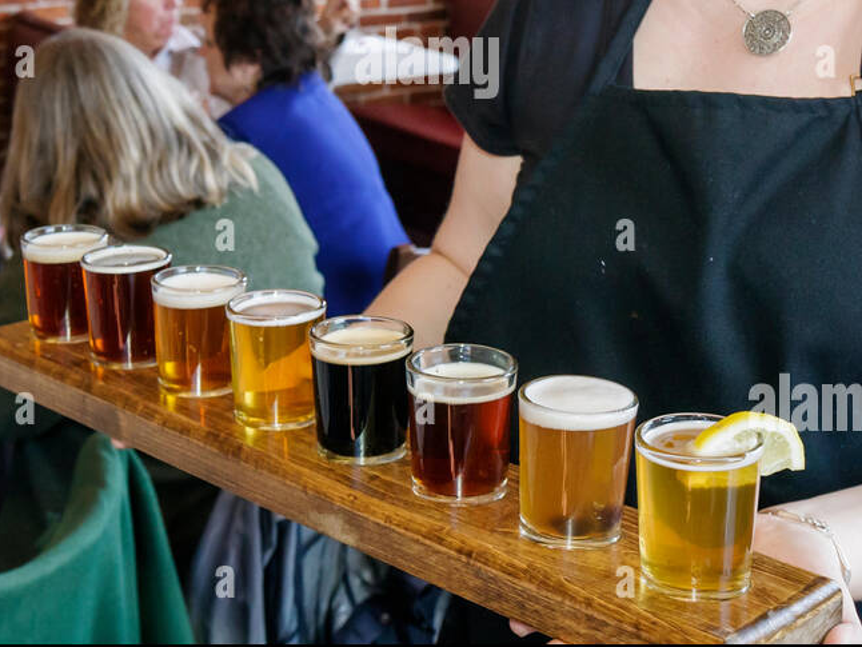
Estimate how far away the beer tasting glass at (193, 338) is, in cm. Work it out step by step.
Endpoints: (198, 265), (198, 397)
Physical size ≈ 12.0 cm
Size in the image = 397 - 265 = 132 px
Focal length ≈ 1380 px
Depth = focal length · physical size / size in the image = 1380 · 12.0 / 132 = 125.5 cm
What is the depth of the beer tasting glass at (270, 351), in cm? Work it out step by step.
Endpoints: (275, 290), (275, 429)
Physical size ≈ 12.1 cm
Size in the image = 429 - 290 = 139 px
Depth = focal length · physical size / size in the image = 1380 · 12.1 / 139 = 120.1 cm
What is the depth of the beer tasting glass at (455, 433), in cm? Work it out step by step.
Endpoints: (461, 343), (461, 502)
Physical size ≈ 12.2 cm
Size in the image = 502 - 343 = 159 px
Depth = focal length · physical size / size in the image = 1380 · 12.2 / 159 = 105.9 cm
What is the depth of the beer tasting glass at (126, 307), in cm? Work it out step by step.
Endpoints: (125, 243), (125, 370)
Physical size ≈ 12.1 cm
Size in the image = 370 - 243 = 127 px
Depth = focal length · physical size / size in the image = 1380 · 12.1 / 127 = 131.5 cm
